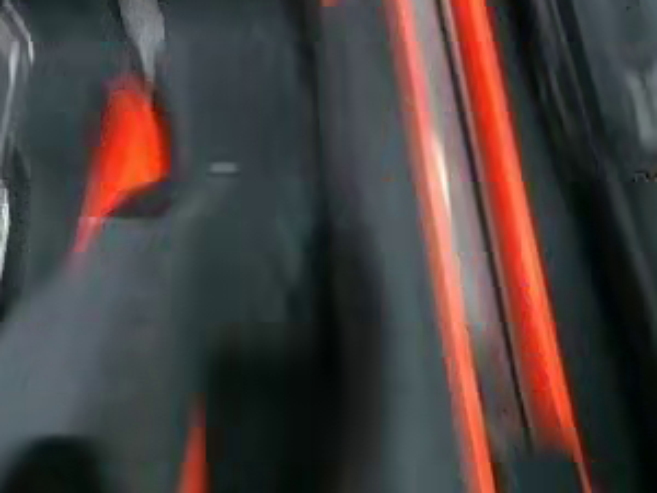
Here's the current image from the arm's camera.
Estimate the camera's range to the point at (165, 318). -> 8.2 cm
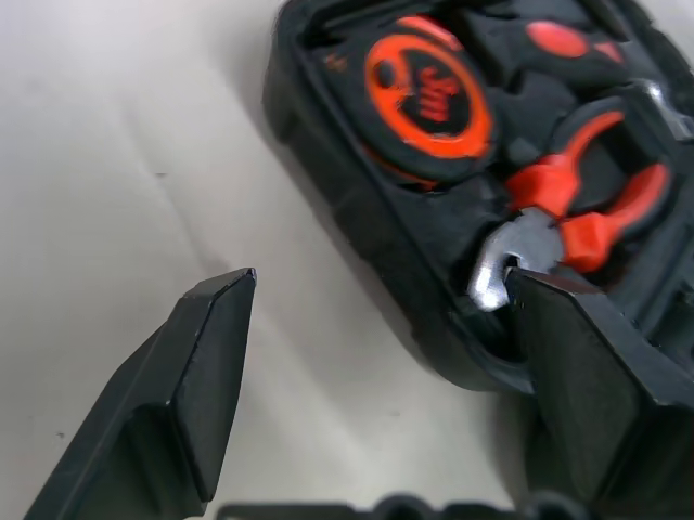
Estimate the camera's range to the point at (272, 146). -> 13.0 cm
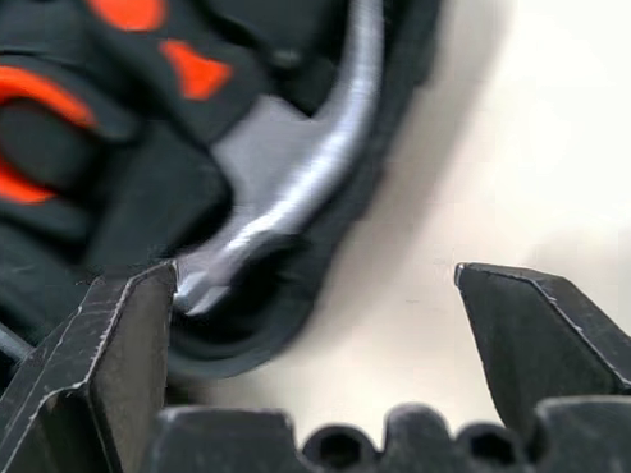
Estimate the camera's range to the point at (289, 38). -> 14.2 cm
